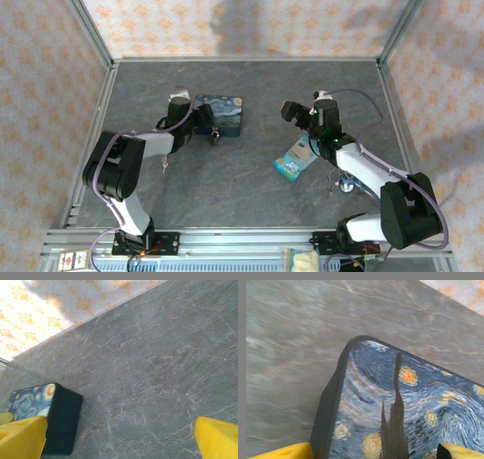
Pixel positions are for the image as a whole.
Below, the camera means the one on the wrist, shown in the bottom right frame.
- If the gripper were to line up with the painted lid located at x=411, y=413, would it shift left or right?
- For the painted lid located at x=411, y=413, it's right.
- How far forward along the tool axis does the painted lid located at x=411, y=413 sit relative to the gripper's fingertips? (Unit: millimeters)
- About 14 mm along the axis.
